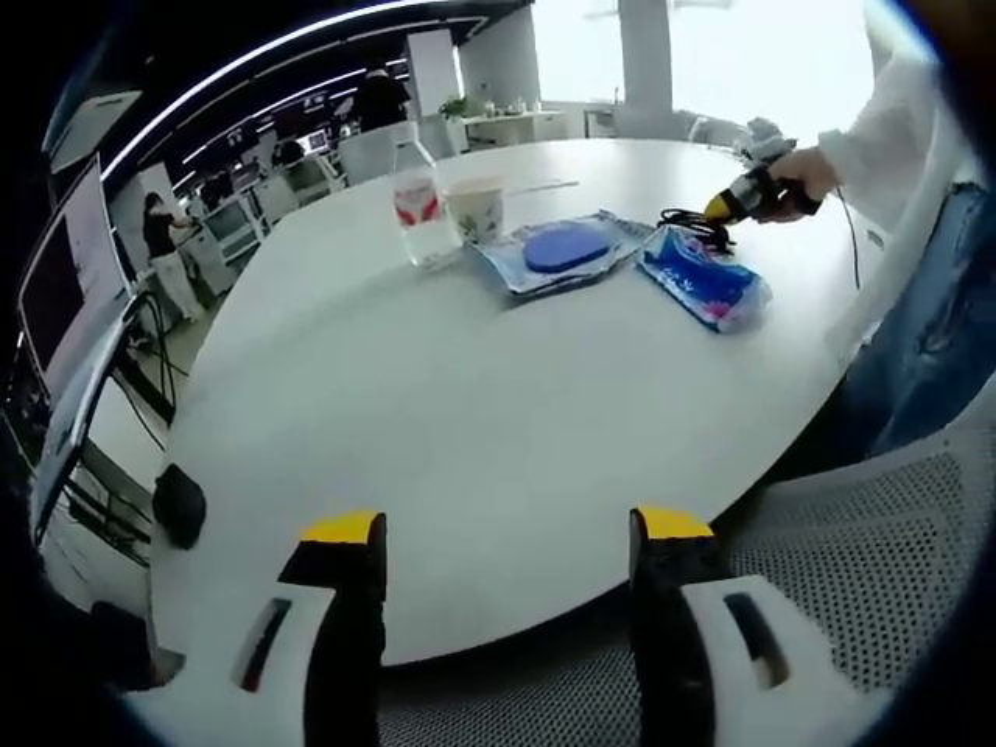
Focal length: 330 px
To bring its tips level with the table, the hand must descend 5.8 cm.
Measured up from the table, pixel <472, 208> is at 6.3 cm.
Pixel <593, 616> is 0.0 cm above the table.
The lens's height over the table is 18.2 cm.
